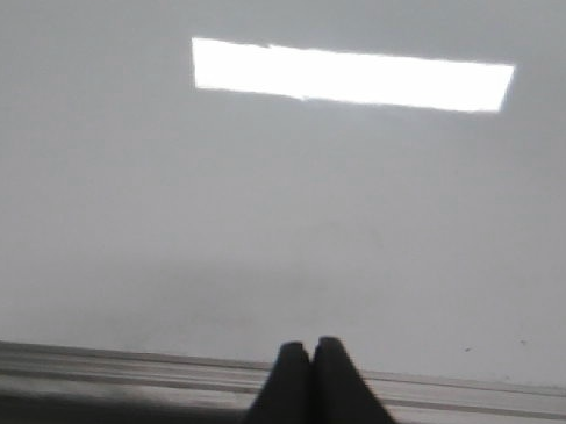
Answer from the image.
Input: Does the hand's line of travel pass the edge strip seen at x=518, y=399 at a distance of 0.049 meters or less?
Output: No
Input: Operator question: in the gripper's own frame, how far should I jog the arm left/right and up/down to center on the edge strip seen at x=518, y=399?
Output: Go 0.076 meters to the right and 0.061 meters down.
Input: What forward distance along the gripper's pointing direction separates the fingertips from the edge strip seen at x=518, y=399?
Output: 0.075 meters along the approach axis.
